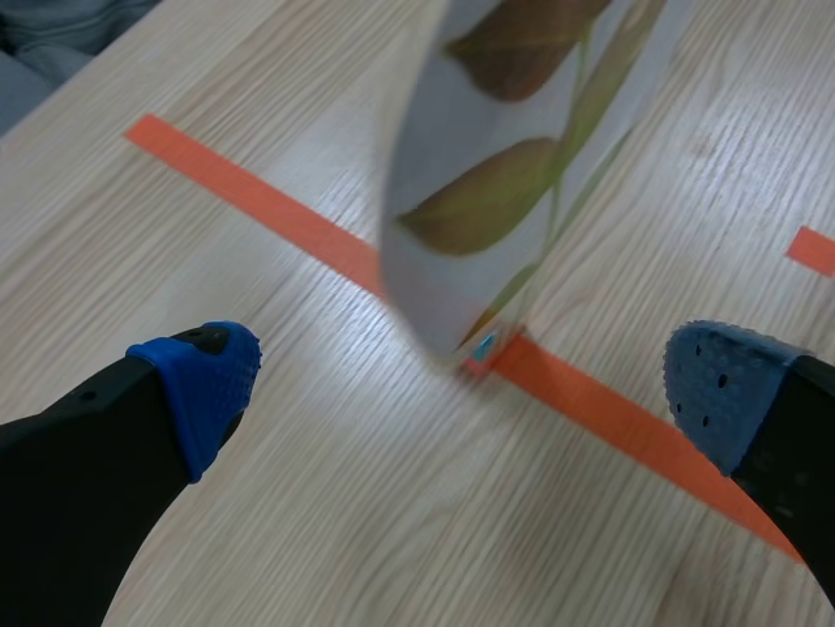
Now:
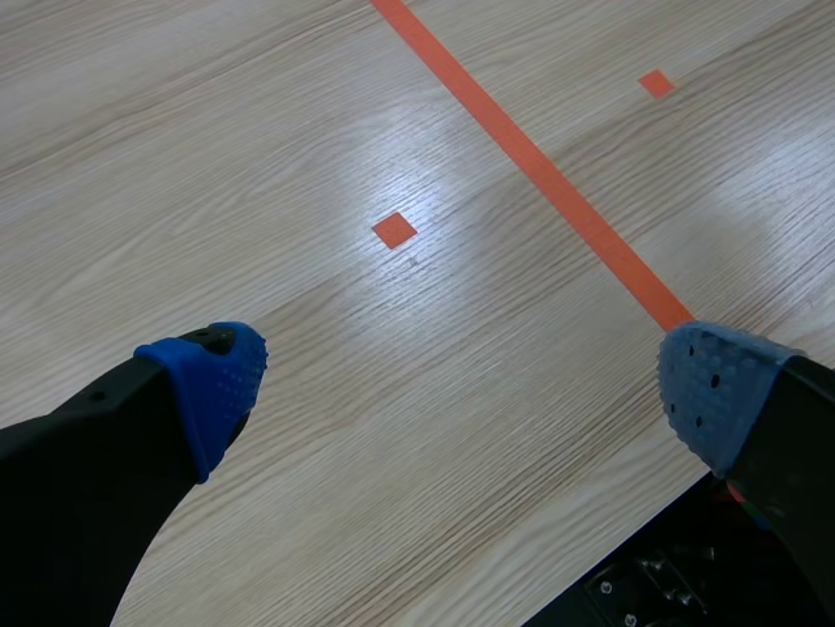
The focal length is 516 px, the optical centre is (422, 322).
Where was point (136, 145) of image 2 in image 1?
out of view
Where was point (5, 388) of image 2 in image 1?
out of view
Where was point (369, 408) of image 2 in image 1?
out of view
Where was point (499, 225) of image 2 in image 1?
out of view
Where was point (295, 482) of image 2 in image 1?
out of view
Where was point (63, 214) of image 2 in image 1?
out of view
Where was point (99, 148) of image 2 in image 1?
out of view
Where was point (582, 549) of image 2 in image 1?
out of view
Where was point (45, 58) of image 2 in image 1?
out of view
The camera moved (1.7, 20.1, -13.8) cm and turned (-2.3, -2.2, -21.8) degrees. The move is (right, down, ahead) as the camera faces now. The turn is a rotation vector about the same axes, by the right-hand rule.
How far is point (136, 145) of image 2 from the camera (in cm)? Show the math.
In image 1: out of view, so can't triangulate
Estimated depth: about 31.8 cm
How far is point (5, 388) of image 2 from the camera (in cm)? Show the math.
In image 1: out of view, so can't triangulate
Estimated depth: about 27.0 cm
